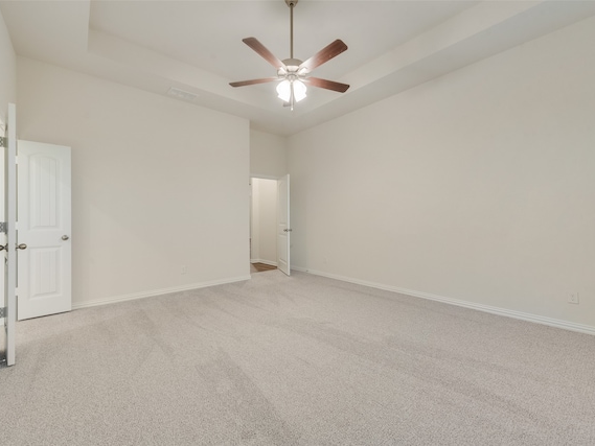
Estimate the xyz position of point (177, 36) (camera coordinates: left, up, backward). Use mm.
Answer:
(1433, 2230, -3445)

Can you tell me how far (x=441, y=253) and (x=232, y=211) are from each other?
11.3ft

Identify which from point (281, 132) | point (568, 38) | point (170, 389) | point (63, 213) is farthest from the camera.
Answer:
point (281, 132)

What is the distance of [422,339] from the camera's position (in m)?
2.73

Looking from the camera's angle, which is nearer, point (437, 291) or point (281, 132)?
point (437, 291)

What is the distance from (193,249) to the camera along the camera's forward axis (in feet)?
15.5

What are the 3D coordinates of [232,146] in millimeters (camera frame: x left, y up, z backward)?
(1165, 1370, -5190)

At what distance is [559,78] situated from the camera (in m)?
3.01

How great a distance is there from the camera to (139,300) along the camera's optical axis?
13.3 ft

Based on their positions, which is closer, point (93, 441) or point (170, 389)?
point (93, 441)

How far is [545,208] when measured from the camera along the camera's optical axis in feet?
10.2

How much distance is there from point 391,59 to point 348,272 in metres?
3.41

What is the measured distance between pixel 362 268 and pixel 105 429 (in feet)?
13.5

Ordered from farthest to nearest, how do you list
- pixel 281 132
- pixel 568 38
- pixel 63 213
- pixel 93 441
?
pixel 281 132
pixel 63 213
pixel 568 38
pixel 93 441

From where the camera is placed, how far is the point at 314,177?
6.00m

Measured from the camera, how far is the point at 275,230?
288 inches

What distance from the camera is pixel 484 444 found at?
1460mm

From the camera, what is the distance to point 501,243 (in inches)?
135

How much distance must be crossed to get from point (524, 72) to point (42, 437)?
508 cm

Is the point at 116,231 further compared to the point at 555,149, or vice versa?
the point at 116,231

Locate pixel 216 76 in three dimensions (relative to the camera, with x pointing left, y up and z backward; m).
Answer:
(1.20, 2.19, -4.32)

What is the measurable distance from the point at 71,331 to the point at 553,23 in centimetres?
577

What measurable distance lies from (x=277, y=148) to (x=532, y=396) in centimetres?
580
